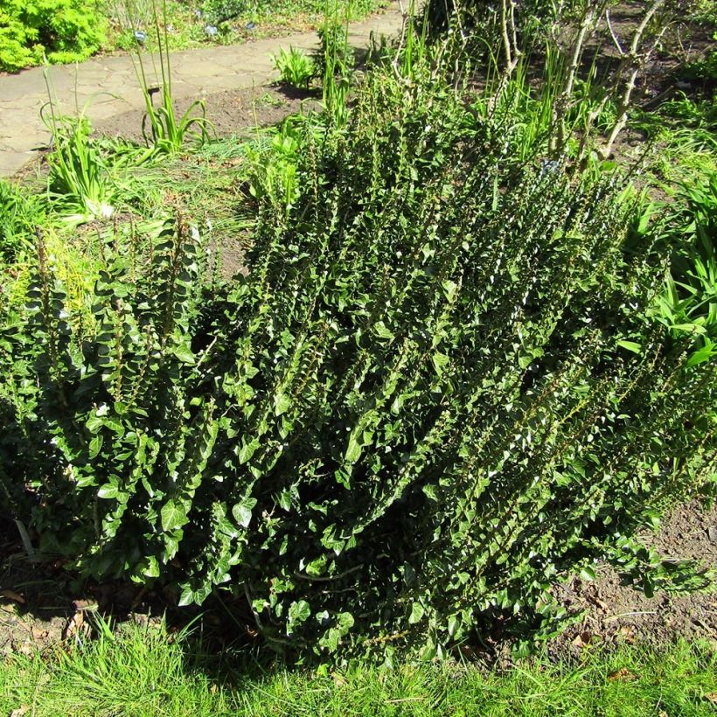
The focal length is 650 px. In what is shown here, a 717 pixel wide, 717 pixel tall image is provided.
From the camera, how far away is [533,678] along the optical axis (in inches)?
92.4

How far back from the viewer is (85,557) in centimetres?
225

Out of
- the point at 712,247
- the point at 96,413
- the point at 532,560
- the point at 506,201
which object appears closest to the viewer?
the point at 96,413

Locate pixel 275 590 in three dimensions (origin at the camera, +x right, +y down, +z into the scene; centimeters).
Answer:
(-27, 76, 214)

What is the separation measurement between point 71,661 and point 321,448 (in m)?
1.22

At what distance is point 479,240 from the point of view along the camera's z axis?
2.82 m

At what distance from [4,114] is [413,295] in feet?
17.0

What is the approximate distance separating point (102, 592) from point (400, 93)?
10.2 ft

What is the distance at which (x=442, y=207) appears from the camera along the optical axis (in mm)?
2887

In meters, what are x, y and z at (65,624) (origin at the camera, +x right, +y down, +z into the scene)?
(-1.09, 0.99, 2.43)

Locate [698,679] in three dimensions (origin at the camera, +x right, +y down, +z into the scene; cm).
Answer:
(124, 117, 238)

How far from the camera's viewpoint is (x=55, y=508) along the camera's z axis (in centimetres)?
232

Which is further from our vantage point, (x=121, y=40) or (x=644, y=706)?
(x=121, y=40)

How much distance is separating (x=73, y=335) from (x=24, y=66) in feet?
21.5

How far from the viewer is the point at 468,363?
2.55m

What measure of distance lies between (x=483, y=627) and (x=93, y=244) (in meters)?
2.86

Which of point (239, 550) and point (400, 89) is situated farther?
point (400, 89)

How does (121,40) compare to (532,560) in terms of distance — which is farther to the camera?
(121,40)

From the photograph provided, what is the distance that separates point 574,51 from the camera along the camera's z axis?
4.21 m

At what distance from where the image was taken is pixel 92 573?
2.21 metres

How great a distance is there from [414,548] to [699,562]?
1.00 m

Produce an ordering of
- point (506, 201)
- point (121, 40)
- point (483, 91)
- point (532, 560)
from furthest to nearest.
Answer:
1. point (121, 40)
2. point (483, 91)
3. point (506, 201)
4. point (532, 560)

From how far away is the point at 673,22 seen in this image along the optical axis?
5973 millimetres
